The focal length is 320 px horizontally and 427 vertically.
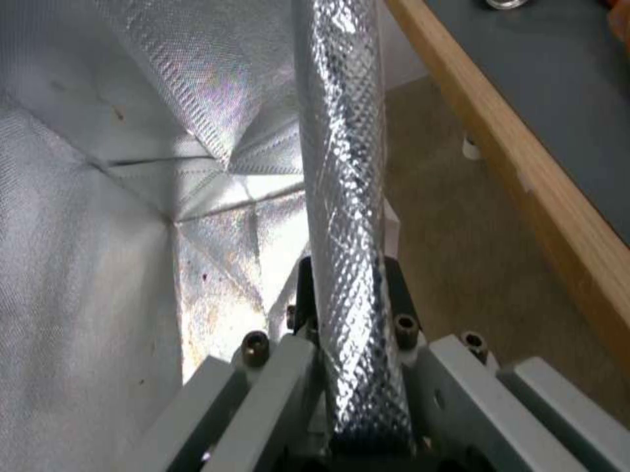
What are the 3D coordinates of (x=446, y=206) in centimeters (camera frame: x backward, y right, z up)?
(-106.6, 44.1, 8.1)

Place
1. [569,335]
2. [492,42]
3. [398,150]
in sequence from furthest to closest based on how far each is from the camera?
[398,150], [569,335], [492,42]

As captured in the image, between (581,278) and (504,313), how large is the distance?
807 millimetres

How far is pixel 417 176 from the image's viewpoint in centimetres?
114.8

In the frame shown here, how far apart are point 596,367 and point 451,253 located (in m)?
0.396

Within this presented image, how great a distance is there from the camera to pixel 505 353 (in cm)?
82.3

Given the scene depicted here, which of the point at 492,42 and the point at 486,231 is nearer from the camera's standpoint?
the point at 492,42

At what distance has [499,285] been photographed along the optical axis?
905 millimetres

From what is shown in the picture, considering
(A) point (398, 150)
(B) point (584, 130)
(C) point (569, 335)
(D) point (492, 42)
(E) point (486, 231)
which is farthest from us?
(A) point (398, 150)

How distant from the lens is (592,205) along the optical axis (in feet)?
0.587

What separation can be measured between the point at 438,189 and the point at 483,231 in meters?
0.186

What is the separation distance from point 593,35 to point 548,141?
9.9 centimetres

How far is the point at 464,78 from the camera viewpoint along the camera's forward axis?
0.254 meters

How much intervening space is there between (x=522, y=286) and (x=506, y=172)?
0.829m

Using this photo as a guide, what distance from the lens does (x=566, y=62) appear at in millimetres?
237

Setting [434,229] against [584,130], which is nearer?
[584,130]

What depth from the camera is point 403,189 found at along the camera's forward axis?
3.729ft

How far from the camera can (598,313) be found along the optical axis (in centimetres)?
15.9

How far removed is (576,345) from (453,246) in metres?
0.354

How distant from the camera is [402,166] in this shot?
118.5 centimetres

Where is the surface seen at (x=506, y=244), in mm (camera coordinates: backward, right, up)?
(-957, 579, -15)

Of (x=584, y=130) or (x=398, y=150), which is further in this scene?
(x=398, y=150)

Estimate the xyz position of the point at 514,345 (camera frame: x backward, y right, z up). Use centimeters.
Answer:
(-82.2, 51.9, -20.9)
